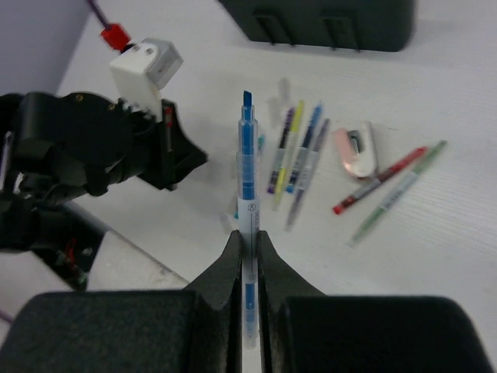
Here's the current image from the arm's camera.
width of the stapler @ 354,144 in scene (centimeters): 3.6
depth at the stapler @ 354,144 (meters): 0.331
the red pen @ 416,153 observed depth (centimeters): 31.8
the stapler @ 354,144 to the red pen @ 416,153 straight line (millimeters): 64
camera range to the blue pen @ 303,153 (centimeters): 37.5
